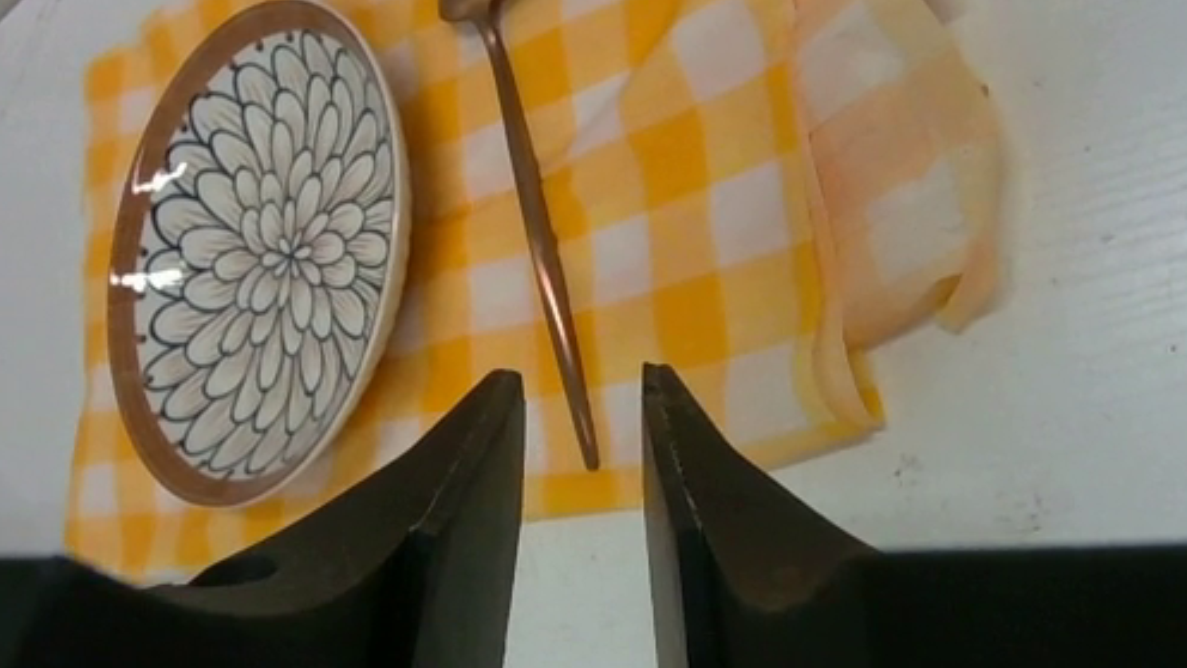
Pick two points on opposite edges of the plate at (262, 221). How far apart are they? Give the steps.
Physical span ~ 20.0 cm
Edges: (231, 503), (287, 1)
Span in the image = sqrt((287 - 231)**2 + (503 - 1)**2) = 505 px
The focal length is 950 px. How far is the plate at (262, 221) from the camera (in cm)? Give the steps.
Distance = focal length * physical span / span in the image = 950 * 20.0 / 505 = 37.6 cm
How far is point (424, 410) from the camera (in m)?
0.335
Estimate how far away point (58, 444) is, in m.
0.533
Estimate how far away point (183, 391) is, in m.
0.415
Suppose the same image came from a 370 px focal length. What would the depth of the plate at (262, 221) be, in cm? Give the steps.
Distance = focal length * physical span / span in the image = 370 * 20.0 / 505 = 14.7 cm
